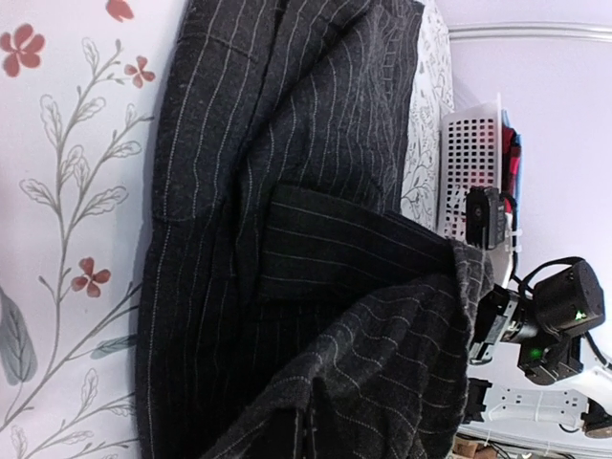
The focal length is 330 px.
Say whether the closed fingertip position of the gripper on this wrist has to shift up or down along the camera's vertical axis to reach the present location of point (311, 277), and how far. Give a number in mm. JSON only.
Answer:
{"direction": "up", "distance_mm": 26}

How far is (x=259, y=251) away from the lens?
0.147 metres

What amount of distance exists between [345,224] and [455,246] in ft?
0.202

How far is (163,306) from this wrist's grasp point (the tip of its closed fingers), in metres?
0.059

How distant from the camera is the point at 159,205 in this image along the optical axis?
0.361 feet

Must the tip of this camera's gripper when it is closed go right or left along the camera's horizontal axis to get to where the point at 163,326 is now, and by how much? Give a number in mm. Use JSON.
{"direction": "left", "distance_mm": 53}

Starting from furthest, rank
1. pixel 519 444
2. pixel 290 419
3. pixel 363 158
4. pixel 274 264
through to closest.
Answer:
pixel 519 444
pixel 363 158
pixel 274 264
pixel 290 419

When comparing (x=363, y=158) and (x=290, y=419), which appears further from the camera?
(x=363, y=158)

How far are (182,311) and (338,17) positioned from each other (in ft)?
0.615

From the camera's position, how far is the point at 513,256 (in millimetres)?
249

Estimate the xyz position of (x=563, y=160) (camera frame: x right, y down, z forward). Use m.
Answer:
(0.569, -0.142, 0.546)

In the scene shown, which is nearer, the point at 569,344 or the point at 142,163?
the point at 142,163

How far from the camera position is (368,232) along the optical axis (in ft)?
0.543

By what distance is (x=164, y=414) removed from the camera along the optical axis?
4.40 inches

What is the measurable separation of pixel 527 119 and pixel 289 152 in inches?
27.47

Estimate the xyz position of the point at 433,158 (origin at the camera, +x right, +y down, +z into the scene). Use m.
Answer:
(0.199, -0.102, 0.465)

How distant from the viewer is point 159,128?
0.110 metres

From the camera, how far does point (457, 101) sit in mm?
670

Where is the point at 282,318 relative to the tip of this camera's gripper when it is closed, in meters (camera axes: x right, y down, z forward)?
(-0.010, -0.007, 0.058)

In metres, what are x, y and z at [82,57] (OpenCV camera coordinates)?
(-0.073, -0.056, 0.081)

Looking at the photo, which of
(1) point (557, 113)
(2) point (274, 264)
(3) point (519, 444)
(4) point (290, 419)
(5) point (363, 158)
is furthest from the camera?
(3) point (519, 444)

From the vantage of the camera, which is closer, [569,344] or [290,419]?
[290,419]

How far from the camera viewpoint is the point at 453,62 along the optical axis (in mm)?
661

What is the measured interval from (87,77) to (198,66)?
43 millimetres

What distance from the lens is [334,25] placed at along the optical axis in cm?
17.4

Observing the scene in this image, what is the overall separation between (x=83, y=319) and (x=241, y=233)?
0.073 metres

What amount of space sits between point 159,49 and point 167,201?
0.196 ft
